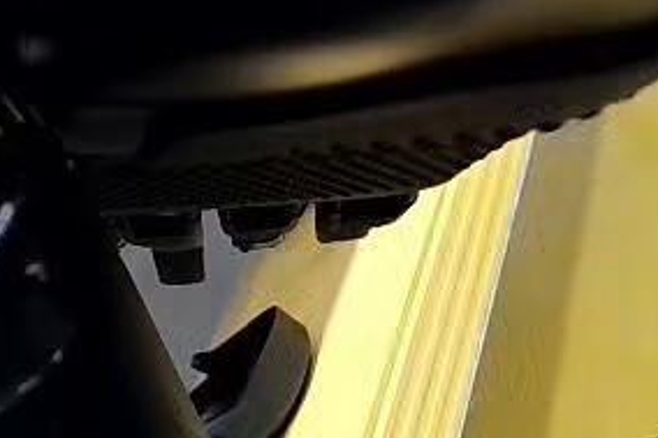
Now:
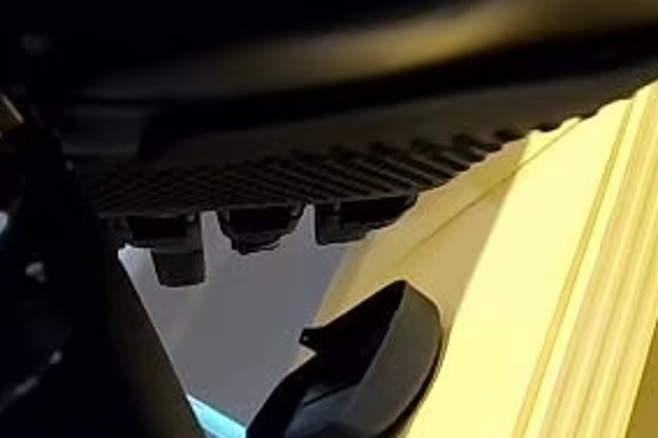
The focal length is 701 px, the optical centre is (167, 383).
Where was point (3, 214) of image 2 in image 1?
on the gripper
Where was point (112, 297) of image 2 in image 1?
on the gripper
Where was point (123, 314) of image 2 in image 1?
on the gripper
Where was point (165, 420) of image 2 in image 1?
on the gripper
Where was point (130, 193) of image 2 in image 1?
on the gripper
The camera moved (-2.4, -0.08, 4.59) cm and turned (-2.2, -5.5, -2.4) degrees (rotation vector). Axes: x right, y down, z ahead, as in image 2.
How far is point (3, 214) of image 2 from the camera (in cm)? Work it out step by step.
Same point in image 1: it moves with the camera, so can't triangulate
Depth ≈ 5.6 cm
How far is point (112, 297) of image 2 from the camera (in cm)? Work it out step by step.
Same point in image 1: it moves with the camera, so can't triangulate
Depth ≈ 6.1 cm
